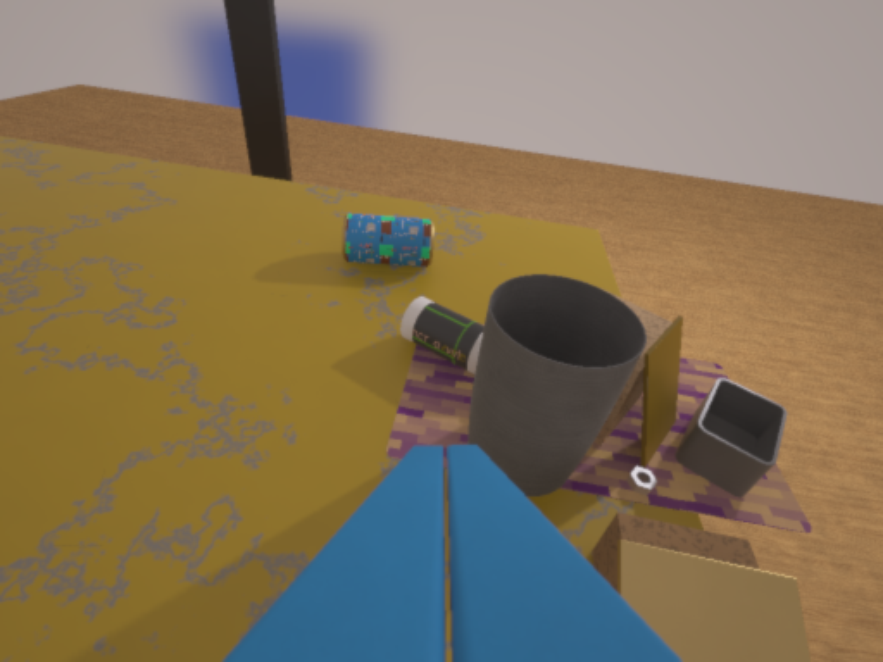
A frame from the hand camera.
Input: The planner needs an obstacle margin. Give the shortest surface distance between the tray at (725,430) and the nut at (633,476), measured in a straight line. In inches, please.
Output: 1.7
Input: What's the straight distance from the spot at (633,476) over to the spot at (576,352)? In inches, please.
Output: 4.6
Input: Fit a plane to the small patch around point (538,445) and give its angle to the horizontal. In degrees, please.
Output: 88
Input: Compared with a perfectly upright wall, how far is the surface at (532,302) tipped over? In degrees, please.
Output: 0
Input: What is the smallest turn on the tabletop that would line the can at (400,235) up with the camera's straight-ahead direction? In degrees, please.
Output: 82
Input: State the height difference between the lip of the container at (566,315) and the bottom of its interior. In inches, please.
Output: 5.7
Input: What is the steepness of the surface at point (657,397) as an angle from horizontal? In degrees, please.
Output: 69
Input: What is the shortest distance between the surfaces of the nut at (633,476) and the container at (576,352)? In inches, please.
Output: 1.8
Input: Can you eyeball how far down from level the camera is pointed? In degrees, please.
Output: 38
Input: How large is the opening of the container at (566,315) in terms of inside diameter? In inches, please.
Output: 4.2
